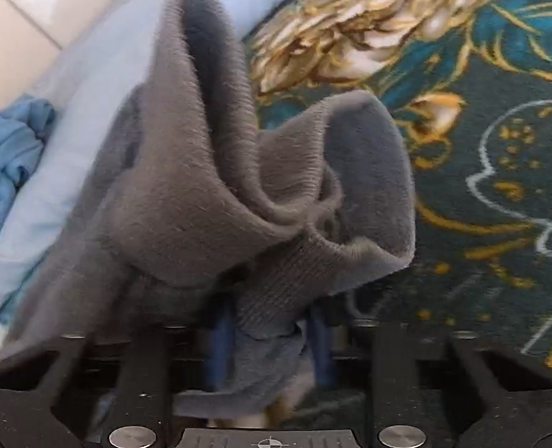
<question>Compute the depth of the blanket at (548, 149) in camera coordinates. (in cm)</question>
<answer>About 15.3cm</answer>
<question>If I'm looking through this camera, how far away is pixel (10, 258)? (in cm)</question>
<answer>About 43.6cm</answer>
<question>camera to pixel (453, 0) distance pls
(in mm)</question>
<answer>About 242mm</answer>
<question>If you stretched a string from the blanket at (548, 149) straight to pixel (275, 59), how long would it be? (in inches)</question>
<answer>About 9.5in</answer>
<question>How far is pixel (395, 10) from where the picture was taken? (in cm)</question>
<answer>About 27.5cm</answer>
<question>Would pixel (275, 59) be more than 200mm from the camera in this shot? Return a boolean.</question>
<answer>True</answer>
